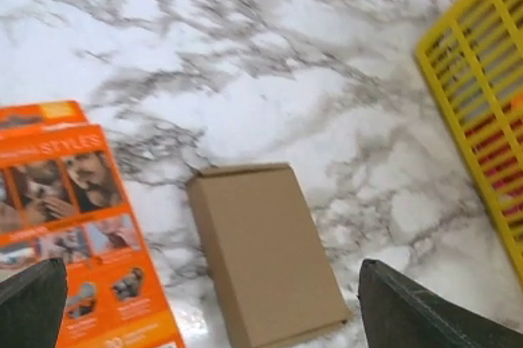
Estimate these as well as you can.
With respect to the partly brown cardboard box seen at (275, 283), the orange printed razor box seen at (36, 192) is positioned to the left in the frame.
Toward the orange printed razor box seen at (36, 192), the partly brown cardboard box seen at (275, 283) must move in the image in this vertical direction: up.
